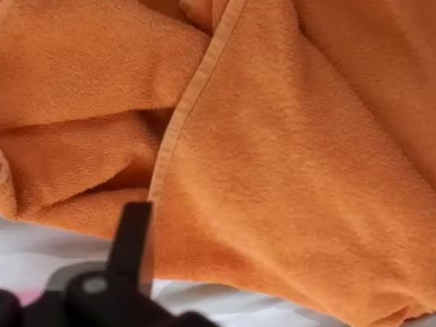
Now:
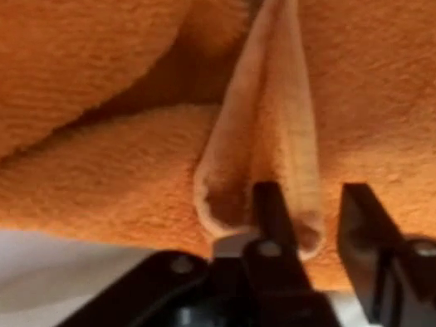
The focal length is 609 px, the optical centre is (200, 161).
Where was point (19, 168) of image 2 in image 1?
[60, 208]
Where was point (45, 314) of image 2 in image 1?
[79, 262]
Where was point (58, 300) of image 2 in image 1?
[85, 258]
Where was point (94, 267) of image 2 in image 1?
[101, 247]
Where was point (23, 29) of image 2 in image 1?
[65, 159]
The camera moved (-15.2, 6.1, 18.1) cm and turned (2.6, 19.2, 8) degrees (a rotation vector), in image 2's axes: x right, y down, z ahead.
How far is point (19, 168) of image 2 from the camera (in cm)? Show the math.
In image 1: (60, 208)
Lens distortion: small
With the camera's turn undone = (60, 208) rotated by (-2.6, -19.2, -8) degrees = (-172, 283)
Shift in x = -172 - 19 = -191 px
Pixels from centre = -172 - 200 = -372 px
Depth = (focal length · move right - pixels from centre · move ahead) / shift = (609 · (-15.2) - (-372) · 18.1) / (-191) = (-9256.8 - (-6733.2)) / (-191) = -2523.6 / (-191) = 13.2 cm
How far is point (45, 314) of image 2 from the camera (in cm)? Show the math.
In image 1: (79, 262)
Lens distortion: small
With the camera's turn undone = (79, 262) rotated by (-2.6, -19.2, -8) degrees = (-139, 340)
Shift in x = -139 - 45 = -184 px
Pixels from centre = -139 - 200 = -339 px
Depth = (focal length · move right - pixels from centre · move ahead) / shift = (609 · (-15.2) - (-339) · 18.1) / (-184) = (-9256.8 - (-6135.9)) / (-184) = -3120.9 / (-184) = 17.0 cm
